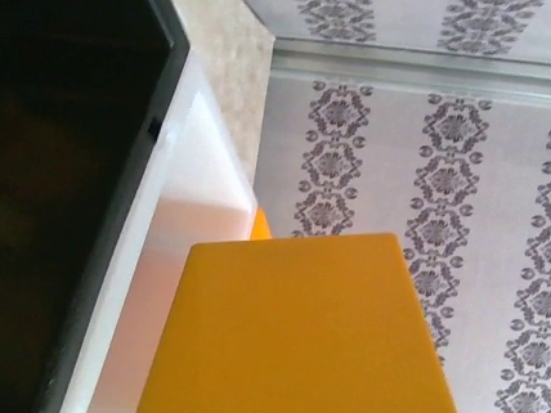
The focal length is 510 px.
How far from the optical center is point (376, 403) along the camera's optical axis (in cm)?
4.8

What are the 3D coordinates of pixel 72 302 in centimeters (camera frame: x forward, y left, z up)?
(13.2, 5.2, -2.5)

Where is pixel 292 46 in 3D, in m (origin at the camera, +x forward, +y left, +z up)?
(0.578, -0.020, 0.178)

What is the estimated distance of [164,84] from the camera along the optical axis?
6.22 inches

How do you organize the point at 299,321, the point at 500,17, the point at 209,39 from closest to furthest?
the point at 299,321, the point at 209,39, the point at 500,17

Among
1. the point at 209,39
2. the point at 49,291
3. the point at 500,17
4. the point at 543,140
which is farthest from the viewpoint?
the point at 543,140

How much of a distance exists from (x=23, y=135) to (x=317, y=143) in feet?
1.546

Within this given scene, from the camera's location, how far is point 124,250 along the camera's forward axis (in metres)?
0.145

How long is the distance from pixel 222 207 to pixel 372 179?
1.166ft

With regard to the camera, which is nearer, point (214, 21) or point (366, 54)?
point (214, 21)

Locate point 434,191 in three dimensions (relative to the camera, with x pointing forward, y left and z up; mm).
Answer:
(573, -182, 17)

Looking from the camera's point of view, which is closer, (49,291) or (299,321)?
(299,321)

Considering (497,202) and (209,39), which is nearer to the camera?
(209,39)

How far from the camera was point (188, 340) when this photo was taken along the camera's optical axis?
0.193ft

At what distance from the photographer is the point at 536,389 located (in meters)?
0.549

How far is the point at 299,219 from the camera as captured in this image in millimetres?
610

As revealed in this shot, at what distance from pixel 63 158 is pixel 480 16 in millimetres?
396

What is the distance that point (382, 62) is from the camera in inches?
22.01

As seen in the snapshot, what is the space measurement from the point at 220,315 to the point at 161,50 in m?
0.117

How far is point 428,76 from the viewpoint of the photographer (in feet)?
1.812

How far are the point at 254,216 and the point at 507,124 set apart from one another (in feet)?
1.312

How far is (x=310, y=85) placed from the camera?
0.603 meters

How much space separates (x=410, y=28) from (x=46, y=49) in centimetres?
40.3
